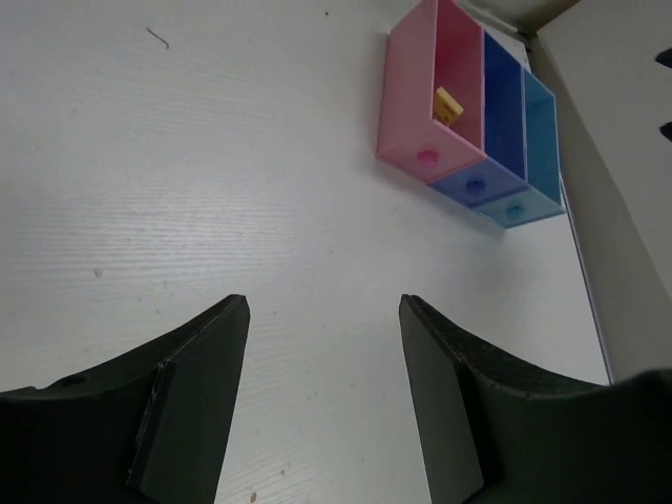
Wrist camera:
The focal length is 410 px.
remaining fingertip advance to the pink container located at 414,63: 30.9 cm
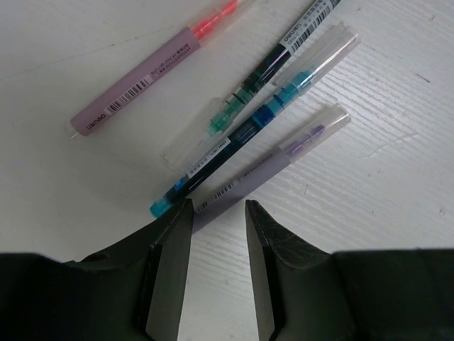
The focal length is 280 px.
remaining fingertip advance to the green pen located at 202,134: 3.1 cm
